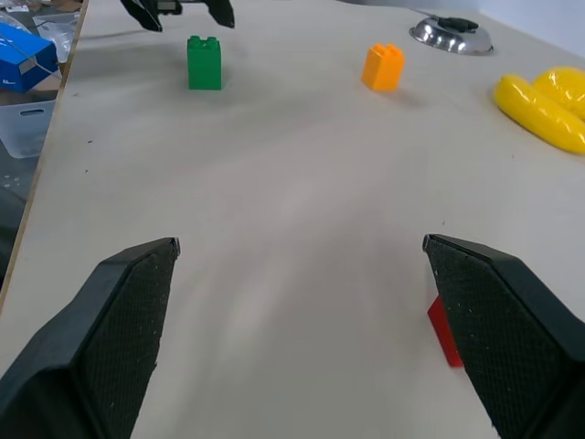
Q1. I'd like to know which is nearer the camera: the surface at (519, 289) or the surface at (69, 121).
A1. surface at (519, 289)

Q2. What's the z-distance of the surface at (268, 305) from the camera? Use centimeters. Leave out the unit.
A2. 18.3

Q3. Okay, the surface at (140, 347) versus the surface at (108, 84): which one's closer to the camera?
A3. surface at (140, 347)

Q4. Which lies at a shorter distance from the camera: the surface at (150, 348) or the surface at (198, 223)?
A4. surface at (150, 348)

